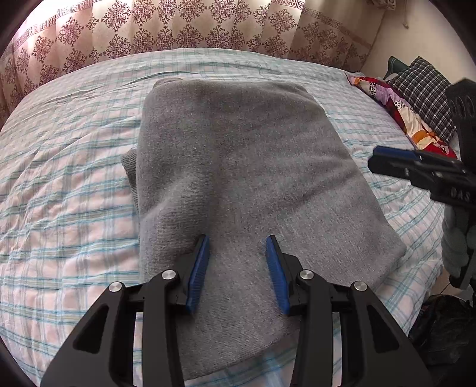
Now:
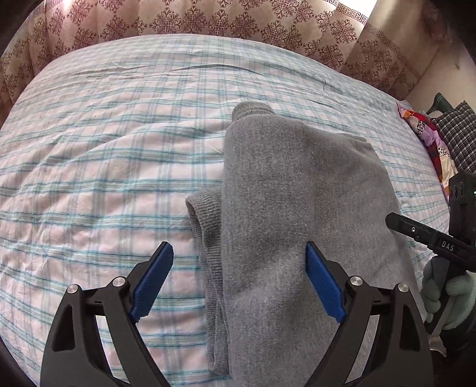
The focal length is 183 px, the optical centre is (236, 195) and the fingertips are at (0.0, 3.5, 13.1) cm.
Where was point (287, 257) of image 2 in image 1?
[181, 177]
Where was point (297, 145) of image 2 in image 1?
[189, 96]
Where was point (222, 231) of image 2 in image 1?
[136, 168]
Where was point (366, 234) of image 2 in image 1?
[287, 161]
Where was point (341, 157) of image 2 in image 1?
[248, 98]
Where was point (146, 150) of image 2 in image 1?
[100, 141]
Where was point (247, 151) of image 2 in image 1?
[150, 110]
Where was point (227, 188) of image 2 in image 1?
[139, 139]
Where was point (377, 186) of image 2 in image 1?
[309, 121]
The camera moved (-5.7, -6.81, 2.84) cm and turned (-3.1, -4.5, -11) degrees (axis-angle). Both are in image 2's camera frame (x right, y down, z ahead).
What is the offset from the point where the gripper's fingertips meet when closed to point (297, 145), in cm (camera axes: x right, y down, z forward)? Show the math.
Same point in image 1: (189, 96)
Lens distortion: too large to triangulate
Depth by eye ≈ 12.2 cm
Right of the camera ≈ 4.3 cm
Down from the camera ≈ -3.5 cm
Offset = (right, down, depth) − fingertips = (4.3, -3.5, 12.2) − (0.0, 3.5, 13.1) = (4.3, -7.0, -0.9) cm
Between the fingers? no
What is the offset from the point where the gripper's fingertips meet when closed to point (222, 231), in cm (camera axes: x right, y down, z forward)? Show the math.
Same point in image 1: (136, 168)
Lens distortion: too large to triangulate
Depth by eye ≈ 11.1 cm
Right of the camera = (x − centre x) × depth / focal length = (222 − 236) × 11.1 / 183 = -0.8 cm
Down from the camera = (y − centre y) × depth / focal length = (231 − 195) × 11.1 / 183 = 2.2 cm
Offset = (right, down, depth) − fingertips = (-0.8, 2.2, 11.1) − (0.0, 3.5, 13.1) = (-0.8, -1.3, -2.0) cm
Between the fingers? maybe
